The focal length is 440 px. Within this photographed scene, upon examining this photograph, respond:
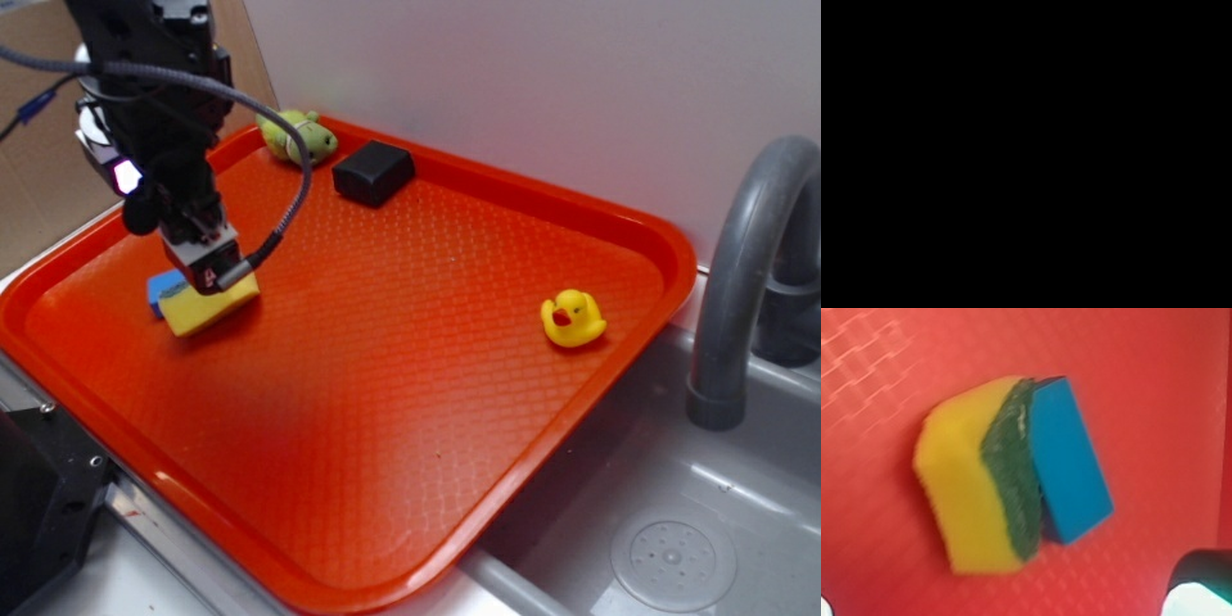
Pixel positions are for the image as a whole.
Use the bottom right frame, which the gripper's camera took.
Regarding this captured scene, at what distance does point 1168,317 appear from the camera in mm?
226

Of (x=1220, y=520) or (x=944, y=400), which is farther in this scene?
(x=1220, y=520)

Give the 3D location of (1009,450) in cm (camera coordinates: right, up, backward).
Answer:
(-0.5, 0.3, -13.5)

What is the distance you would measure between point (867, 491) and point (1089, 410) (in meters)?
0.10

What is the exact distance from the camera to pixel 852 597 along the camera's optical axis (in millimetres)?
150

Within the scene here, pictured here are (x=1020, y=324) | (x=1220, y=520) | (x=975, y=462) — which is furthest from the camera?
(x=1220, y=520)

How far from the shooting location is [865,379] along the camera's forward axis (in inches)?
5.88

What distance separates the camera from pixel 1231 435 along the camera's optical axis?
24.8cm

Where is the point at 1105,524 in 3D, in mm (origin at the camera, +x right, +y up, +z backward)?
(36, -29, -208)

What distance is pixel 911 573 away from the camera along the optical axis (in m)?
0.16

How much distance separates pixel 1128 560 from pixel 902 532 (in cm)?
11.2

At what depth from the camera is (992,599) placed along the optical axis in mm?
180

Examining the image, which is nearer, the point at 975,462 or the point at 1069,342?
the point at 975,462

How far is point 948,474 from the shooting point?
13.4 cm

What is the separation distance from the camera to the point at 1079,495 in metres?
0.18

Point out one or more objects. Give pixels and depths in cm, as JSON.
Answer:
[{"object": "flat blue block", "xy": [1067, 457], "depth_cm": 17.2}, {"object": "green sponge", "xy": [974, 474], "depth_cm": 13.1}]

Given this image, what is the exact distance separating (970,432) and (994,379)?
3.7 cm
